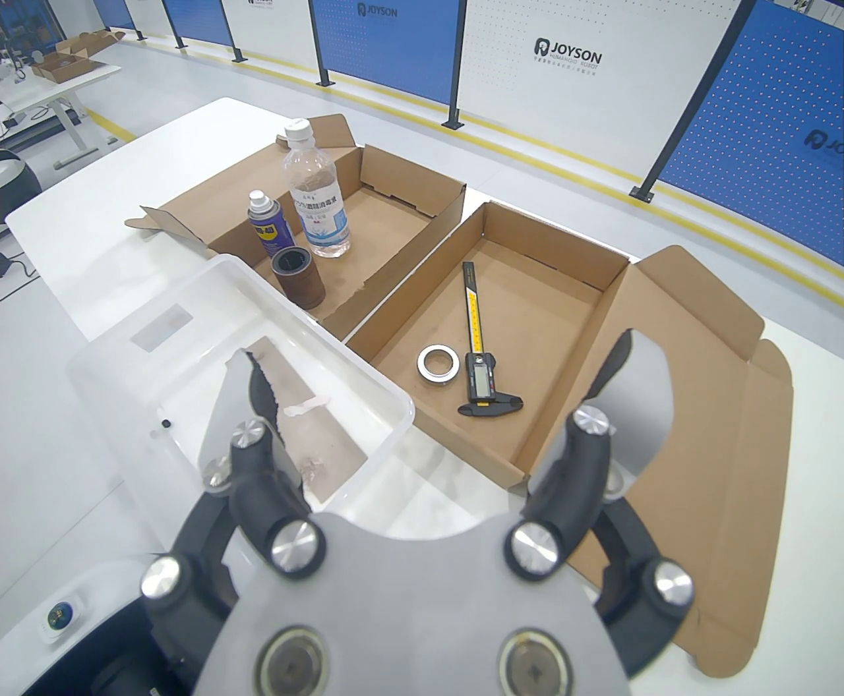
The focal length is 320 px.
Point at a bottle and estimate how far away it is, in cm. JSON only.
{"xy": [312, 173], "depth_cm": 37.7}
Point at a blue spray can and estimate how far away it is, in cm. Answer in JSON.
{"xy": [268, 221], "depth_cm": 40.3}
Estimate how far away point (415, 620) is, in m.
0.049
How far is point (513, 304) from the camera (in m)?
0.441
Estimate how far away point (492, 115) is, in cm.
228.5
